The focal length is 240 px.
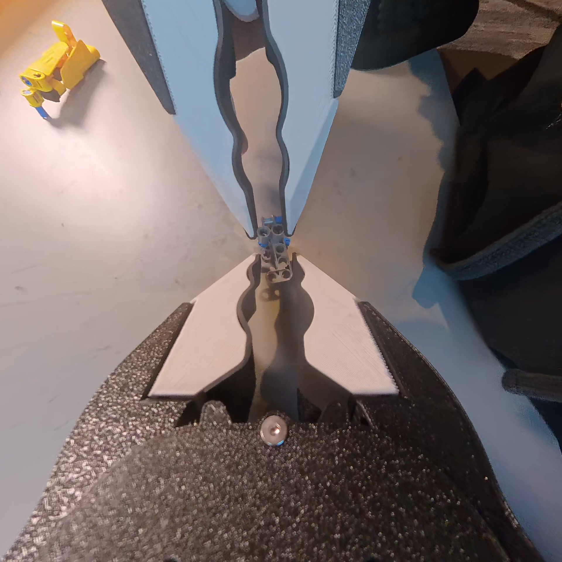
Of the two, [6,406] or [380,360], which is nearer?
[380,360]

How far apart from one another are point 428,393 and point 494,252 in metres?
0.108

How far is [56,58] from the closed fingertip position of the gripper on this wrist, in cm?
21.4

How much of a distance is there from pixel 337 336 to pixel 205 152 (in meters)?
0.096

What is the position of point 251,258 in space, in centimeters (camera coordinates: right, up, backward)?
(-1.6, 1.2, -12.7)

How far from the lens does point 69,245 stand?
0.497 feet

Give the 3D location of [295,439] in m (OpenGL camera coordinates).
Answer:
(0.003, -0.034, -0.051)

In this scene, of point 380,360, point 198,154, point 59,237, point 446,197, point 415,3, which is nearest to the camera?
point 380,360

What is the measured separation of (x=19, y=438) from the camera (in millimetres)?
122

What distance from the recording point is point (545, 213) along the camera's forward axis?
10.7 centimetres

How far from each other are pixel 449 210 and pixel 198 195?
0.626ft

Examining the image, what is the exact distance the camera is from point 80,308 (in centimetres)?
14.2

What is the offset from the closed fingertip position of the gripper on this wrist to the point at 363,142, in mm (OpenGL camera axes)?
(68, 100, -42)

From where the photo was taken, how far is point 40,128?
173mm

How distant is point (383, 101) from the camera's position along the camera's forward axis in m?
0.209

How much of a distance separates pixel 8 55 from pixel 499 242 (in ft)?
1.232

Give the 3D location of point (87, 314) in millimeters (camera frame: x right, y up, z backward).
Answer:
(-116, -20, -141)

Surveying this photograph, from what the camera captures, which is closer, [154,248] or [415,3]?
[154,248]

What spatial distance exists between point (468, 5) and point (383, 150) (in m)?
0.190

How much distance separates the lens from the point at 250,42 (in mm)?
127

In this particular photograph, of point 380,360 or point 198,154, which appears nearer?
point 380,360

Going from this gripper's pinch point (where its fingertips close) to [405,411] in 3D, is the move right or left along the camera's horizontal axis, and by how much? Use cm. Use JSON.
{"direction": "right", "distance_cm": 3.2}

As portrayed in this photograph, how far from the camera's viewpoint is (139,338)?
14.0 centimetres

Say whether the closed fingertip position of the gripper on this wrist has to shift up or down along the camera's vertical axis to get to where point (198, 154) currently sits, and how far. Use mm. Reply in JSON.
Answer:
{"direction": "up", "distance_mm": 43}

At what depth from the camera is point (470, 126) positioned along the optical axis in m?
0.194

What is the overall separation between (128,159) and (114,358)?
0.456 feet

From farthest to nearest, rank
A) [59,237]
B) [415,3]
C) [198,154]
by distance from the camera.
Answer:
[415,3] > [59,237] > [198,154]
